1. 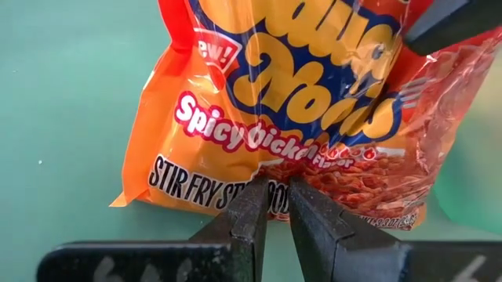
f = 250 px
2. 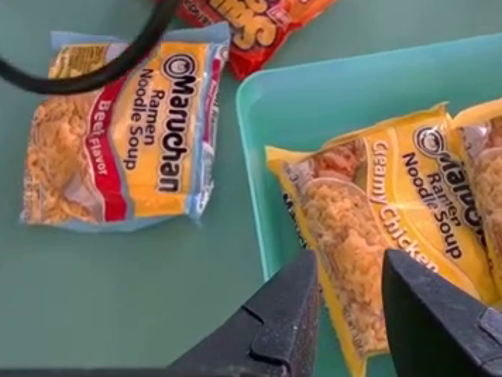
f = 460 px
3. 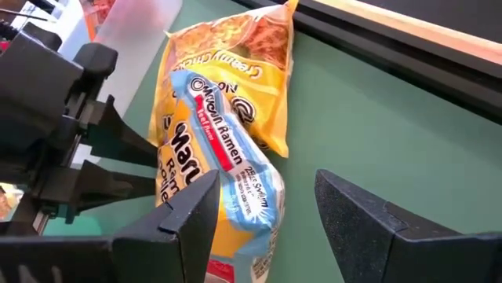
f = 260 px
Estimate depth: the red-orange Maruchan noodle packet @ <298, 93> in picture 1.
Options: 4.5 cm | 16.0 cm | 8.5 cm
8.5 cm
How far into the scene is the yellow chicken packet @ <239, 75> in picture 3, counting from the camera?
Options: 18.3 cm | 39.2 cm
18.3 cm
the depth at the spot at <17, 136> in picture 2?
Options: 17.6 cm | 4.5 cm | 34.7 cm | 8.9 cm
34.7 cm
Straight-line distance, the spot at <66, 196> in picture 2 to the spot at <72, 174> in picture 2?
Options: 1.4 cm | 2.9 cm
1.4 cm
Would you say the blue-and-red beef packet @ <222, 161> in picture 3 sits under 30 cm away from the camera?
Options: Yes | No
Yes
